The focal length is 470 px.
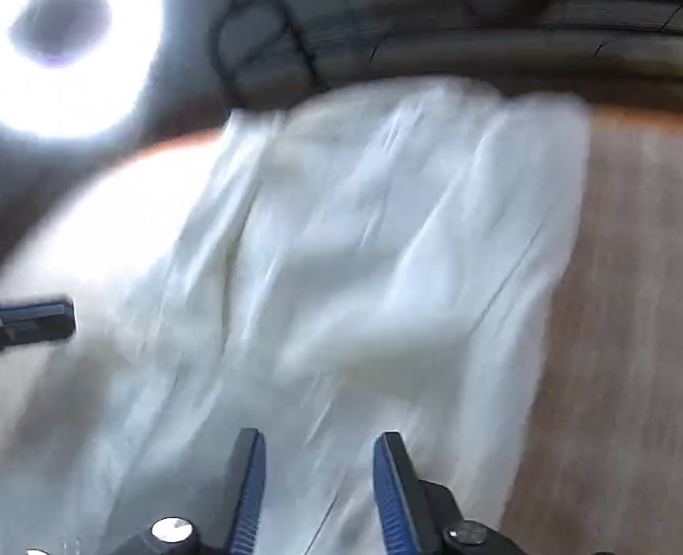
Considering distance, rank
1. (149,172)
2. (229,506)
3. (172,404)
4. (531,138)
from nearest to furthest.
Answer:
(229,506), (172,404), (531,138), (149,172)

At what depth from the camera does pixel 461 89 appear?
32.3 centimetres

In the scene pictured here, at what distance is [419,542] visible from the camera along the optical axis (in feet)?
0.239

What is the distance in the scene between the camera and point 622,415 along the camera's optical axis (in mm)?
139

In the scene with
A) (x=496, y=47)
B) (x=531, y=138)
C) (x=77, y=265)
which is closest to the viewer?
(x=531, y=138)

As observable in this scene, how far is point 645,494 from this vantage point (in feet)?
0.386

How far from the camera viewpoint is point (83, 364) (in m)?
0.261

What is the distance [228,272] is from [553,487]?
0.643 ft

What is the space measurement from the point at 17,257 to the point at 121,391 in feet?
1.473

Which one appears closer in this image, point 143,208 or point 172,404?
point 172,404

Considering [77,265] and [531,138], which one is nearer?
[531,138]

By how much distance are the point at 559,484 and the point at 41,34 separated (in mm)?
631

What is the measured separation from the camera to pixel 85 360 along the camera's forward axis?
26.2 centimetres

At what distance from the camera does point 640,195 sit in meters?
0.208

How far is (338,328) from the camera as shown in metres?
0.205

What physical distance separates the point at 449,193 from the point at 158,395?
0.591 feet

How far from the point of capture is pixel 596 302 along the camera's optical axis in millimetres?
175

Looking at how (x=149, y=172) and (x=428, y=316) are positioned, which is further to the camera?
(x=149, y=172)

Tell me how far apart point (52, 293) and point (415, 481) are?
1.308 ft

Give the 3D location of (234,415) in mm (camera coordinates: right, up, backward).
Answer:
(-46, -59, -193)

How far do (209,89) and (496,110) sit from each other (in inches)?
37.28

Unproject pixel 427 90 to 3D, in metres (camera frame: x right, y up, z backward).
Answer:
(0.066, 0.143, -0.337)

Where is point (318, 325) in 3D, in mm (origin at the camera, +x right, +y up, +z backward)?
(-10, -21, -210)
